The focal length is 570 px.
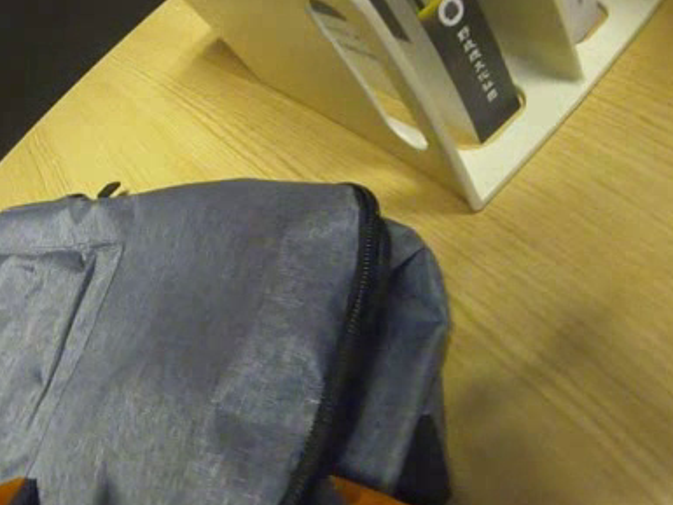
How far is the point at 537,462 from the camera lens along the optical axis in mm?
183

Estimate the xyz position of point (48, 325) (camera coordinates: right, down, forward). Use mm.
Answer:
(-157, 47, 275)

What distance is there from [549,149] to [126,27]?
19.89 inches

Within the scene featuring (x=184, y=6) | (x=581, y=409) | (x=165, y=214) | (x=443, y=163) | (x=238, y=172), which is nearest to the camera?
(x=581, y=409)

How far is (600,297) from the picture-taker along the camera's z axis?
205 mm

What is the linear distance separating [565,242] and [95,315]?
0.22m

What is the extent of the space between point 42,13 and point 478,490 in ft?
1.95

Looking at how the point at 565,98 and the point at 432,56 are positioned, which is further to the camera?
the point at 565,98

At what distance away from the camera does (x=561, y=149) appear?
24.3 cm

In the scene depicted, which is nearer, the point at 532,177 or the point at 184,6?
the point at 532,177

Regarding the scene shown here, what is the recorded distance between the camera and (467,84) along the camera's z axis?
0.23m

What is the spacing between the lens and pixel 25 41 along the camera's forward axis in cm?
48.1

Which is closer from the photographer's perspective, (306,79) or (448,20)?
(448,20)

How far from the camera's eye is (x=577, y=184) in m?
0.23

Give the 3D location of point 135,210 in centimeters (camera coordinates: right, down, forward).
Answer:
(-11.0, -2.7, 29.1)

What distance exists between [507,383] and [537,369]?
0.01 meters

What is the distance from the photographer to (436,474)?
17.1 cm

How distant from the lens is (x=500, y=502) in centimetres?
18.0

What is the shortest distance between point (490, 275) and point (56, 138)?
1.512 ft

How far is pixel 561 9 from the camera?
8.21 inches

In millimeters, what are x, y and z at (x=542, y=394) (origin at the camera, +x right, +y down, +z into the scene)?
(81, 58, 196)

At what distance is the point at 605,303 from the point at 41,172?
0.49 m

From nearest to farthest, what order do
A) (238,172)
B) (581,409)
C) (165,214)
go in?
(581,409)
(165,214)
(238,172)
